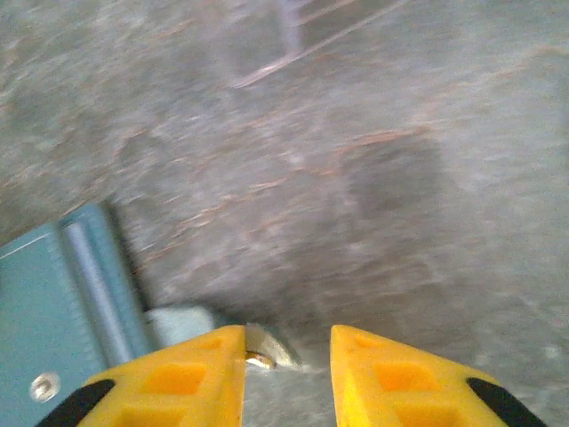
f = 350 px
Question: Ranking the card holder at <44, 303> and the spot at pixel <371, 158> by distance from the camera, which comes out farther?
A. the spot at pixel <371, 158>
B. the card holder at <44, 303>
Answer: B

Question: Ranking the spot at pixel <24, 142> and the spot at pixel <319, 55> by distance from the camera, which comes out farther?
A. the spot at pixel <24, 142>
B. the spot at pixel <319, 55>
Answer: A

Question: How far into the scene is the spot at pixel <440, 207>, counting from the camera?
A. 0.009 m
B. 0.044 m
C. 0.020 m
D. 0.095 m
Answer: D

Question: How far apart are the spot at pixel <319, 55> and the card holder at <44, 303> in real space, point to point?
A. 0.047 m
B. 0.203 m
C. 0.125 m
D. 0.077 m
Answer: C

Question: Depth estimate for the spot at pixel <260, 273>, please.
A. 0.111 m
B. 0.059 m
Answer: A

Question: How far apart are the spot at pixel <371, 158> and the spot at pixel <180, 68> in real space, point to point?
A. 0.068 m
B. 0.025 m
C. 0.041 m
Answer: A

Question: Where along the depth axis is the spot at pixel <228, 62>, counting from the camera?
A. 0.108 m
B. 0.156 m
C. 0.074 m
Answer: A

